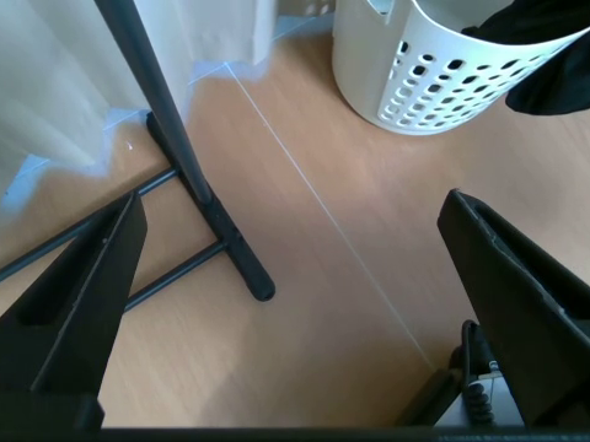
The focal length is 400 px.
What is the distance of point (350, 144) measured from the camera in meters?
0.786

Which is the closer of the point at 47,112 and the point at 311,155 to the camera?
the point at 47,112

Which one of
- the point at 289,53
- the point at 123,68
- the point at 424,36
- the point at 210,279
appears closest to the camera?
the point at 424,36

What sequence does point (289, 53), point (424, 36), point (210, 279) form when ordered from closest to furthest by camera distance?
point (424, 36), point (210, 279), point (289, 53)

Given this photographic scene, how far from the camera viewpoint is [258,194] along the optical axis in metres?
0.747

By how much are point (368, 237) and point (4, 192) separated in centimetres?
64.7

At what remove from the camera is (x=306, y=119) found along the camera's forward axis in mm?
791

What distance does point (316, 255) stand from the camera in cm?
73.0

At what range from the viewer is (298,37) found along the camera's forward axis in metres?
0.833

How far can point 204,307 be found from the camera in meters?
0.692

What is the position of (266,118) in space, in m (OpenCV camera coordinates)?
(-0.058, -0.201, 0.785)

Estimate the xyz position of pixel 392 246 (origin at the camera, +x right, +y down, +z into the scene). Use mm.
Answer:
(175, 45, 747)

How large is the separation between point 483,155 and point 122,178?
692 millimetres

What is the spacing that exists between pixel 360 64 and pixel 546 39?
0.243 meters

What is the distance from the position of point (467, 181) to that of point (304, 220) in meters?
0.322

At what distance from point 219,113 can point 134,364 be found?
48.3 centimetres

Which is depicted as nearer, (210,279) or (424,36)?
(424,36)

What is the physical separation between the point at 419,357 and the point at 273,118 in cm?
51.0

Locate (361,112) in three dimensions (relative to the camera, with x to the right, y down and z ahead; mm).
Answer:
(123, -204, 765)

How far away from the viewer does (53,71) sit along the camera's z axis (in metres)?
0.525

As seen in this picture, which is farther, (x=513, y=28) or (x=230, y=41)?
(x=230, y=41)

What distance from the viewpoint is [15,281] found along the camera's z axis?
0.676 metres

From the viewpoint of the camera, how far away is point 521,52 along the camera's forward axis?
48.3 centimetres
